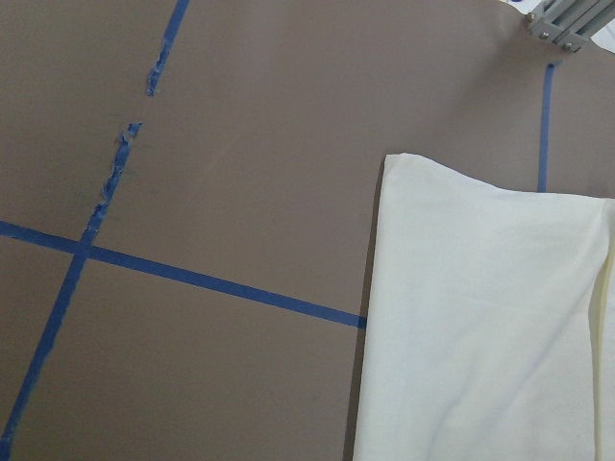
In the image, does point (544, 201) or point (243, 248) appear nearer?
point (243, 248)

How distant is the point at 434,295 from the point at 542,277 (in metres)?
0.12

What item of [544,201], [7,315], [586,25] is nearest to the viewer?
[7,315]

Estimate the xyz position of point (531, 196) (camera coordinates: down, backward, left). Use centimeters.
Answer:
(-3.8, -45.9, -23.0)

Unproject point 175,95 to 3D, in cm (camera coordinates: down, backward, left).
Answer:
(-12.0, -39.0, 11.6)

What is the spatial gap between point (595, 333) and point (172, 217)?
0.41m

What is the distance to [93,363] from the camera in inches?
12.59

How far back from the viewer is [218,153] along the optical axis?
386 mm

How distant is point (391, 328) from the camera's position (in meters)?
0.38

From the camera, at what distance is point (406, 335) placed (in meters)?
0.38

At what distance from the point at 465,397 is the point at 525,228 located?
18.0 centimetres

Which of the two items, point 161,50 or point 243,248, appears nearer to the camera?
point 243,248

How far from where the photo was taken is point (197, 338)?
34.1 centimetres

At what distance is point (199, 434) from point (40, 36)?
1.145 feet

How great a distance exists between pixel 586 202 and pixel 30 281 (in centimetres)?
52.5

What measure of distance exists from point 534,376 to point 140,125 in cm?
40.9

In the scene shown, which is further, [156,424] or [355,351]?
[355,351]

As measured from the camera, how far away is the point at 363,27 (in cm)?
46.2

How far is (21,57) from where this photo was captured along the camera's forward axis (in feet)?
1.20

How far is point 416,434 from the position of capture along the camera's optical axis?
35.8cm

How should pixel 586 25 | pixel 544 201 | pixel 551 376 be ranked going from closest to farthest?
pixel 551 376 → pixel 544 201 → pixel 586 25

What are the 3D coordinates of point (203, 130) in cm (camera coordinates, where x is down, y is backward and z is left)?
(-9.0, -38.8, 9.1)

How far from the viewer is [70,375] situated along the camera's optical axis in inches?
12.37
